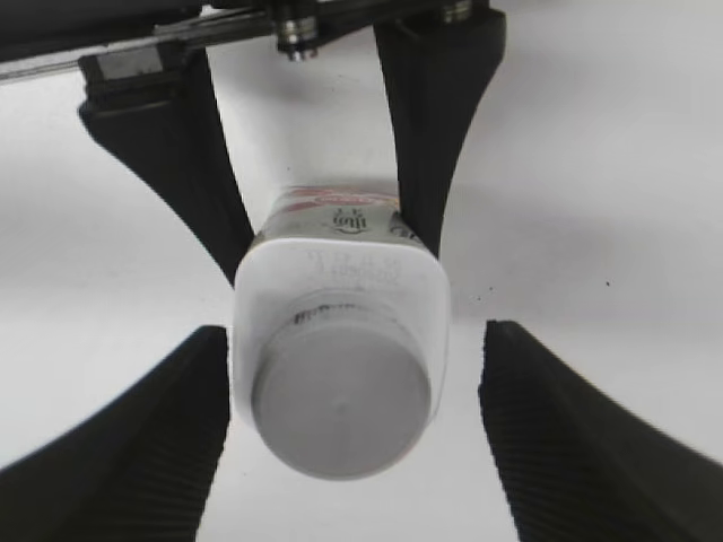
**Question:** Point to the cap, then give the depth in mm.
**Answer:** (339, 407), 114 mm

